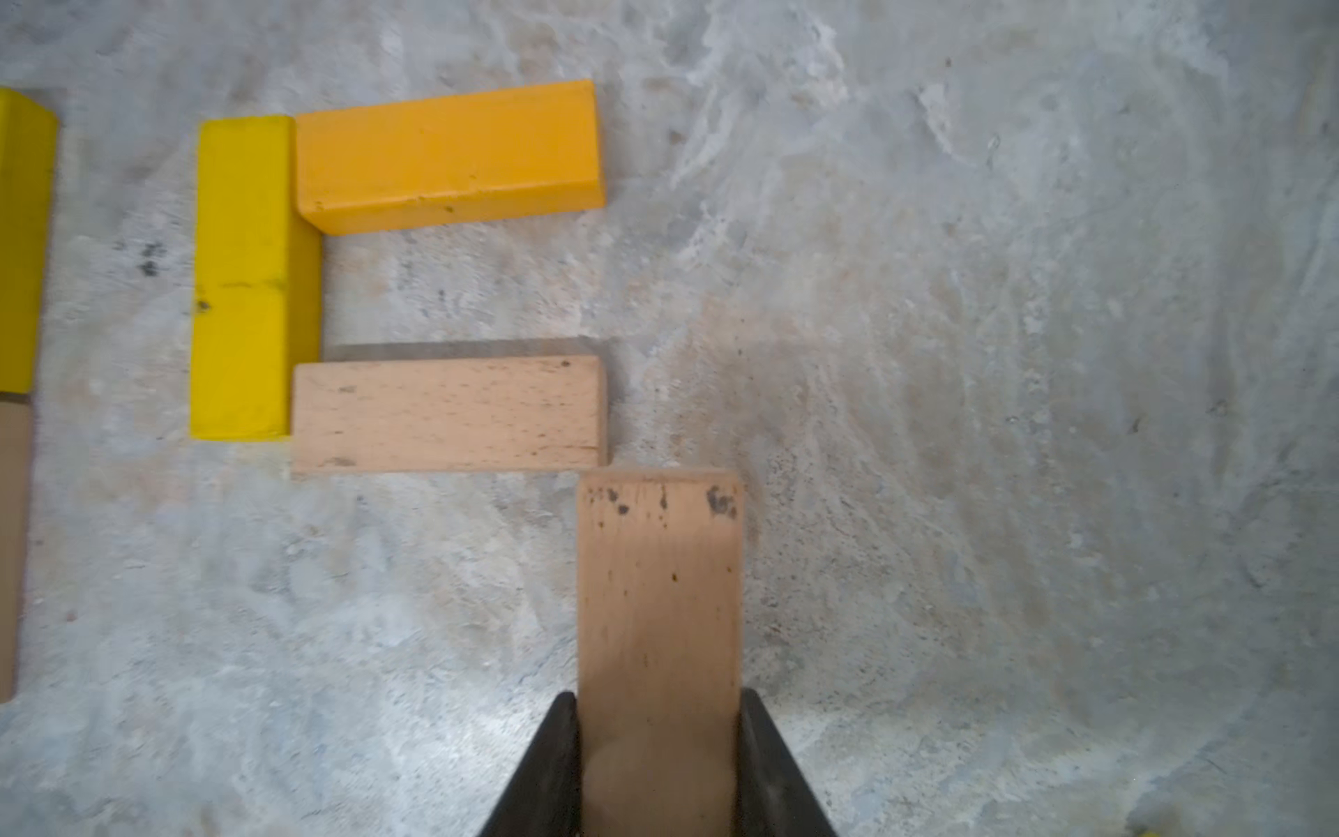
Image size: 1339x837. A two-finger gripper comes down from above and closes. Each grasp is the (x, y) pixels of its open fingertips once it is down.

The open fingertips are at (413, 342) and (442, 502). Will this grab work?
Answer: Yes

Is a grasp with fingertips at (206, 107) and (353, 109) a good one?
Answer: No

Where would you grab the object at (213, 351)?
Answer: [[386, 548], [439, 296]]

